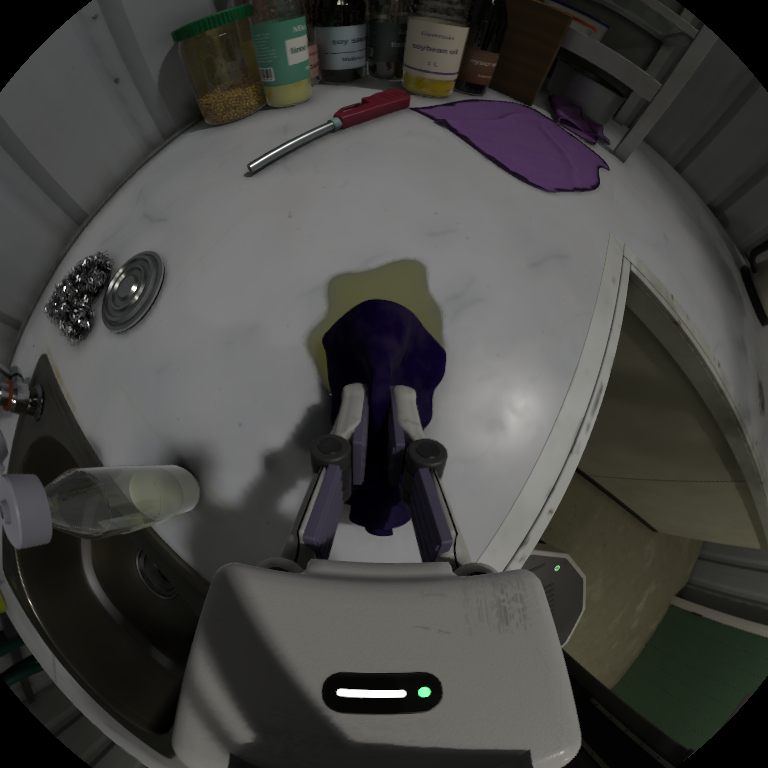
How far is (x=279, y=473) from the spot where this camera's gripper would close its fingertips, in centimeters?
8.2

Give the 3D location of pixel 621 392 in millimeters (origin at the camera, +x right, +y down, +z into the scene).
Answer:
(466, 17, 437)

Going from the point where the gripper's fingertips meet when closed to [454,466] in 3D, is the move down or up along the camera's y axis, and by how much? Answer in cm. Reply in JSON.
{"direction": "down", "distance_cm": 3.5}

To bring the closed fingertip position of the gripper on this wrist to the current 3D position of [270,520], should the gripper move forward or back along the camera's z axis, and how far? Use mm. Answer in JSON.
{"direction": "forward", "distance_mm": 28}

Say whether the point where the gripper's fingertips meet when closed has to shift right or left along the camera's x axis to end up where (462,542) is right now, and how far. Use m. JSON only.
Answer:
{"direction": "right", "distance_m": 0.026}

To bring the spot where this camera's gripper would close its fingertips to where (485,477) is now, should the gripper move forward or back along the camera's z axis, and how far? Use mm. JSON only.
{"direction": "forward", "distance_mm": 41}

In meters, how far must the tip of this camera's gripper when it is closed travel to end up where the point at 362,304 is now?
0.062

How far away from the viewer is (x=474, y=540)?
0.167 metres

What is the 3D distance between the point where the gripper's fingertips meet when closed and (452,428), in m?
0.067

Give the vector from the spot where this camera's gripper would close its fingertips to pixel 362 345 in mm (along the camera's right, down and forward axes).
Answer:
(-7, -36, 3)

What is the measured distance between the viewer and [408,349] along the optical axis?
16.2 centimetres

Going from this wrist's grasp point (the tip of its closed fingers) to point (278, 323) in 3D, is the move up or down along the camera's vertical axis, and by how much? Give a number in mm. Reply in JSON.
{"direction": "up", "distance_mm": 60}

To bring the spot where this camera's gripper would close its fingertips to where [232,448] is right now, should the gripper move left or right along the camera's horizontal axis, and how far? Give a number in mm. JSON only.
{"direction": "left", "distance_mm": 98}

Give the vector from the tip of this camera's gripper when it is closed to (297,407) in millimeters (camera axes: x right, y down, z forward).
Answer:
(-52, -3, 44)

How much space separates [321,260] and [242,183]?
0.145m

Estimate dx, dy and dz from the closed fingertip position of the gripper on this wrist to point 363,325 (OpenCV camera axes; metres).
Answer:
(-0.007, -0.047, 0.005)

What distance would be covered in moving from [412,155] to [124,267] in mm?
311

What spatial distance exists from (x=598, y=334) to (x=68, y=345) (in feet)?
1.728

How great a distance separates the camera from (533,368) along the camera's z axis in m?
0.194

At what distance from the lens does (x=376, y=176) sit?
0.225 m
